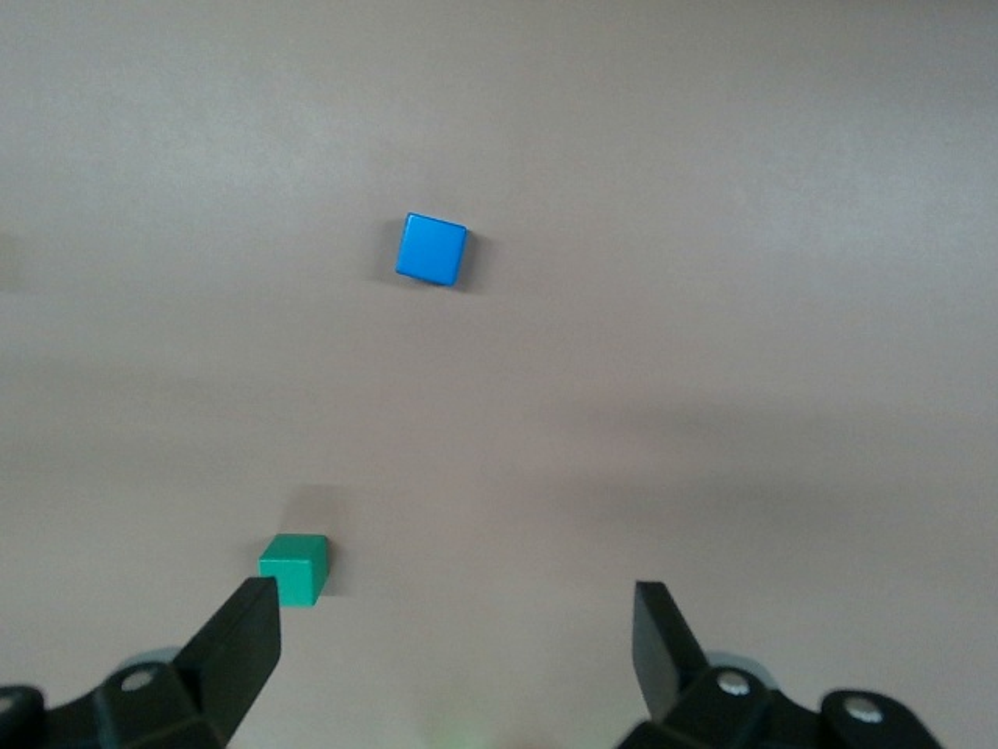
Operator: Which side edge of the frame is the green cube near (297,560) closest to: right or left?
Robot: left
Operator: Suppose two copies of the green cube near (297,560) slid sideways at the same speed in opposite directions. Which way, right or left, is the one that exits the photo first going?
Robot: left
